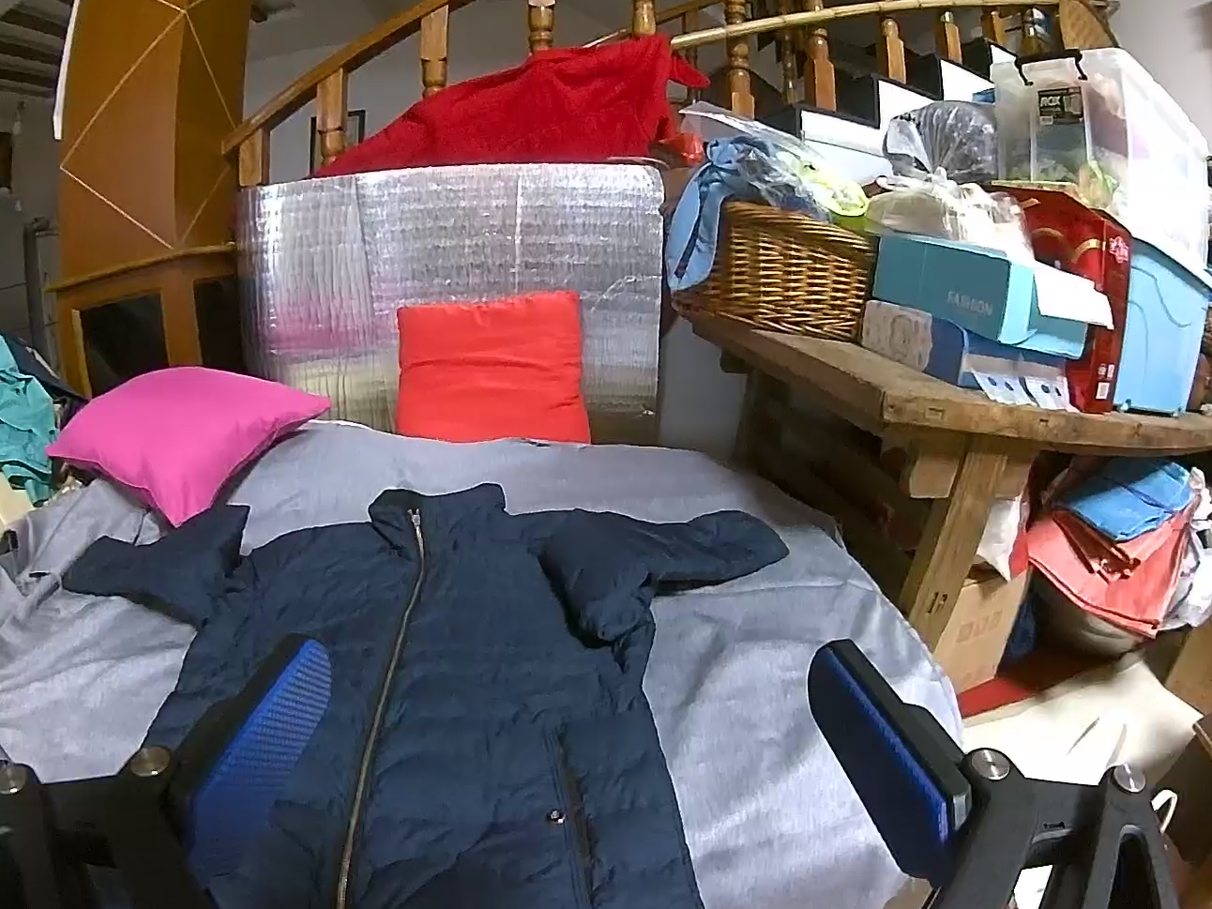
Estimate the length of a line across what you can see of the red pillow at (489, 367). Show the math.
Real size ≈ 39.1 cm
Opposite edges: (400, 367), (581, 367)
Size in the image = 581 − 400 = 181 px
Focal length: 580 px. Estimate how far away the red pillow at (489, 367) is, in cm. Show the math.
Distance = focal length × real size / size in the image = 580 × 39.1 / 181 = 125.3 cm
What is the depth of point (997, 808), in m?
0.053
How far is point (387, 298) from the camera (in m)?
1.245
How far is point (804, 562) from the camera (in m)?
0.711
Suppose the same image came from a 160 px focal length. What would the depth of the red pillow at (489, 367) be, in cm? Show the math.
Distance = focal length × real size / size in the image = 160 × 39.1 / 181 = 34.6 cm
